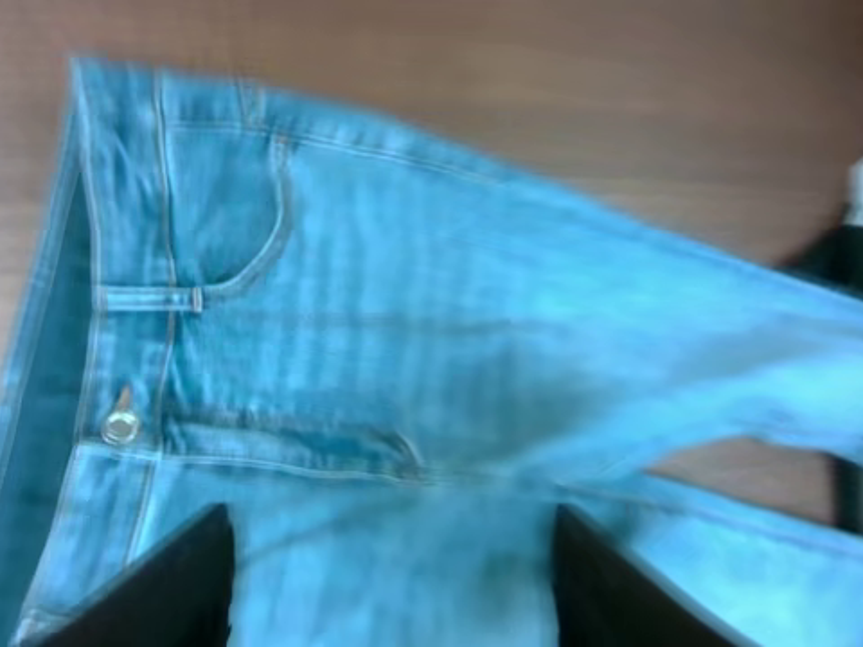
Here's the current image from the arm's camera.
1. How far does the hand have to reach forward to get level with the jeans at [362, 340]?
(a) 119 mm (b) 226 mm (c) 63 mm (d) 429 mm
b
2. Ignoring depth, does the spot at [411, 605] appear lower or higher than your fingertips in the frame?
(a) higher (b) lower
b
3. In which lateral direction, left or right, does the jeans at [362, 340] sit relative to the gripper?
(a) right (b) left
b
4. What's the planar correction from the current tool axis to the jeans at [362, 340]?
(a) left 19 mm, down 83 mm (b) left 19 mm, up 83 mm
a
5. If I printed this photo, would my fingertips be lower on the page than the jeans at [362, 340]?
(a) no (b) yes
b
